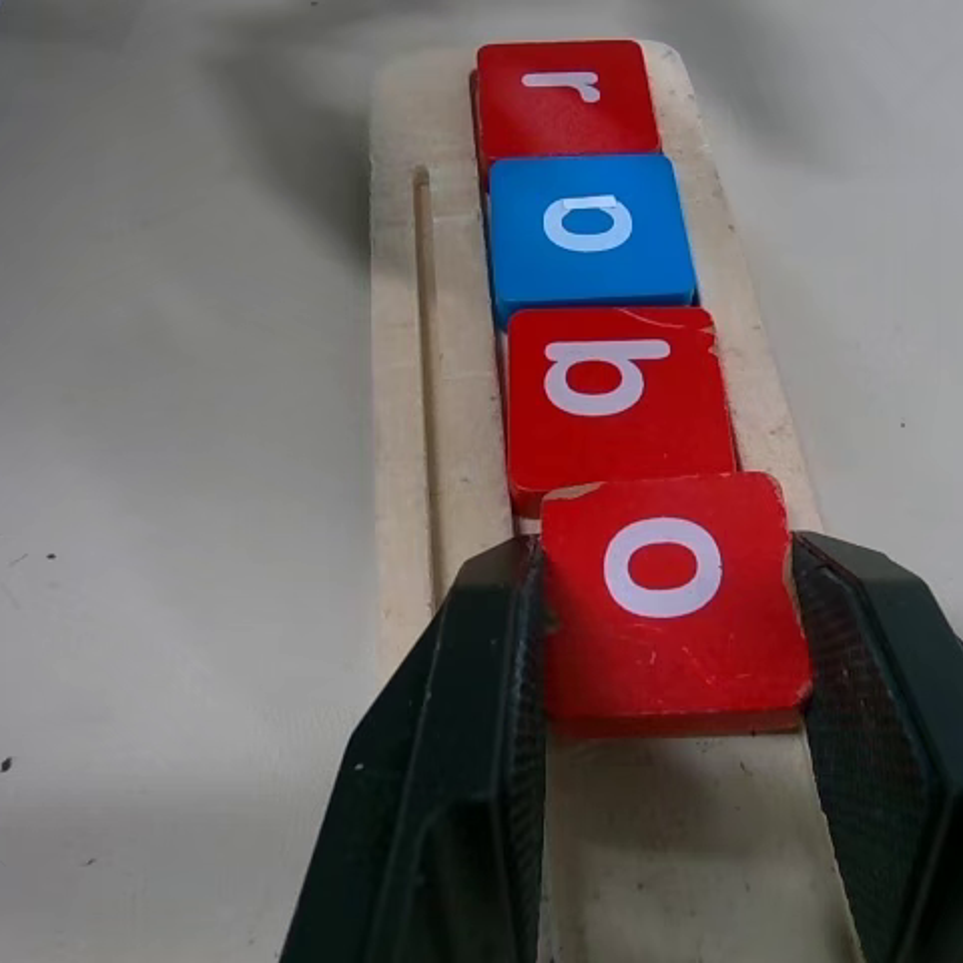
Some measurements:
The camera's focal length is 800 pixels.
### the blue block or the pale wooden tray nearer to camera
the pale wooden tray

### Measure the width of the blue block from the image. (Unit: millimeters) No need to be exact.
roughly 31mm

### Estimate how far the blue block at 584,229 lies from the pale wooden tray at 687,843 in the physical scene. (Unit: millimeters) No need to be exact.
roughly 89mm

